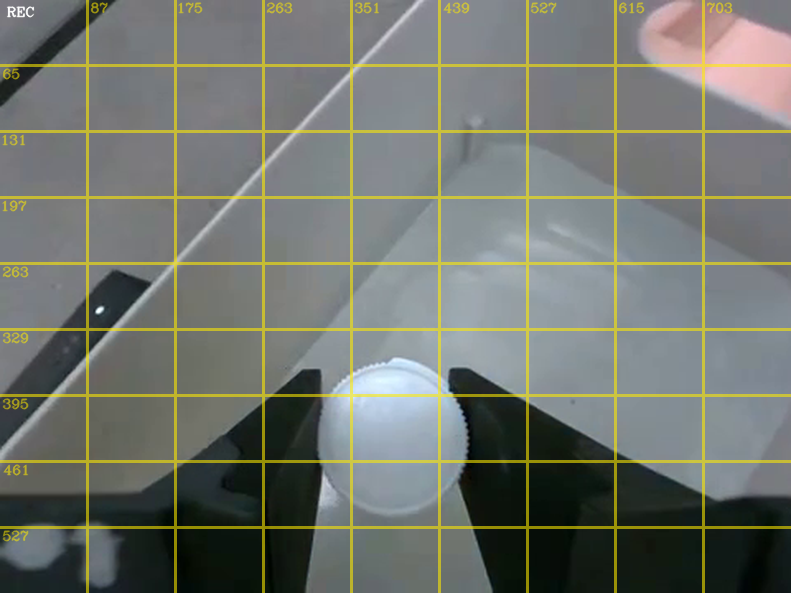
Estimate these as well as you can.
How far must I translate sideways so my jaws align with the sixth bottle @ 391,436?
Left 0.2 centimetres
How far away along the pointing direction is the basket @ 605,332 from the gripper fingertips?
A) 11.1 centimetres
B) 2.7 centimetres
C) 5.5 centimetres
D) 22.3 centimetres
C
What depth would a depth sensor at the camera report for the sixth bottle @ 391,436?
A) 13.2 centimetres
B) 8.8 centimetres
B
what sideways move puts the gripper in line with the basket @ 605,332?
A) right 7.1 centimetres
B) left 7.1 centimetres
A
